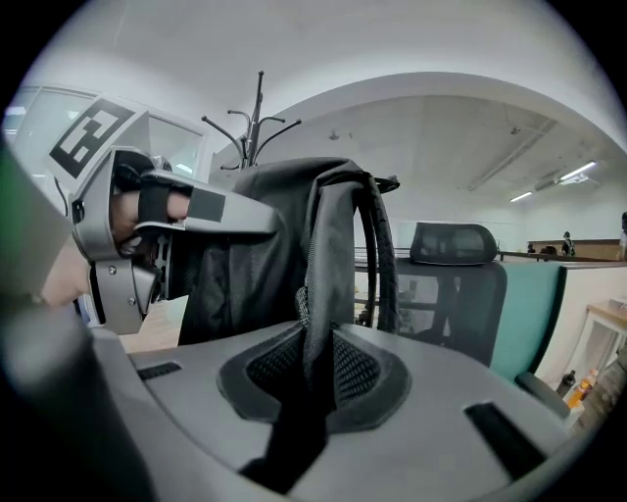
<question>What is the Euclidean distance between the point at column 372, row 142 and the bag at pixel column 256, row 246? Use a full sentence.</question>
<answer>A straight line from the point at column 372, row 142 to the bag at pixel column 256, row 246 would be 373.0 cm long.</answer>
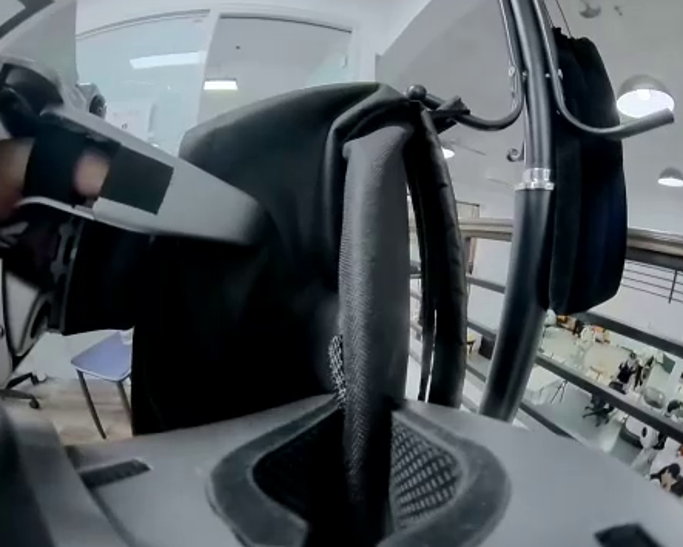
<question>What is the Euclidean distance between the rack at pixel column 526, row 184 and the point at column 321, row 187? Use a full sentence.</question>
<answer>A straight line from the rack at pixel column 526, row 184 to the point at column 321, row 187 would be 19.5 cm long.</answer>
